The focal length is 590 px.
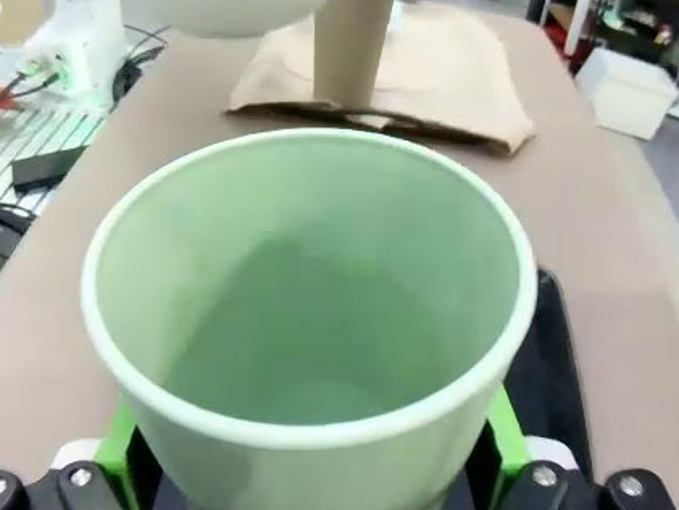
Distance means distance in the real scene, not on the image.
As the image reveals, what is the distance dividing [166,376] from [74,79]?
87.6 centimetres

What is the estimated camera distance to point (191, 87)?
659 millimetres

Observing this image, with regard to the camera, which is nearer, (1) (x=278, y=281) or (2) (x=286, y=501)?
(2) (x=286, y=501)

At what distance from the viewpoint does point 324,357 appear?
6.40 inches

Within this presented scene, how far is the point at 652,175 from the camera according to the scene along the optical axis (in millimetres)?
2353

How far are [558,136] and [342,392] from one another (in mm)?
612

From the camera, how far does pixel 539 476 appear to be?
0.097 metres

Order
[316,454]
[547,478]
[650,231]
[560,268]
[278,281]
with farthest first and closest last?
[650,231], [560,268], [278,281], [547,478], [316,454]

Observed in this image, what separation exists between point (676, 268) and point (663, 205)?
15.05 inches

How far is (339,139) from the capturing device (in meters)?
0.128

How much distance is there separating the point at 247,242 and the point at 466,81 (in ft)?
2.176

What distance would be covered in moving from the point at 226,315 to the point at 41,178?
0.688 m

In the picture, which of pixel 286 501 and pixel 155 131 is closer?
pixel 286 501

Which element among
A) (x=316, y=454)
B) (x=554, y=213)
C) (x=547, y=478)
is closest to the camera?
(x=316, y=454)

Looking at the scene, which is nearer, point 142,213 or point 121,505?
point 121,505

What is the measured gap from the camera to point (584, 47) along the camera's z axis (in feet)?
9.250

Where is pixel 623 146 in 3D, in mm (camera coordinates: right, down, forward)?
(1344, -494, 2505)

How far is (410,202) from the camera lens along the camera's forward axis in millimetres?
128

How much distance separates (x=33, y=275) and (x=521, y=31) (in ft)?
2.844

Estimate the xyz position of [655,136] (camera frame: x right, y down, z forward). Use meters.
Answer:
(1.618, -0.578, 2.641)

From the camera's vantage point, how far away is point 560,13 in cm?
307.5

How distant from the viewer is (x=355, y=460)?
0.074 meters

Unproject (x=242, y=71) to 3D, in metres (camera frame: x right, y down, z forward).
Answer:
(-0.121, -0.231, 0.706)
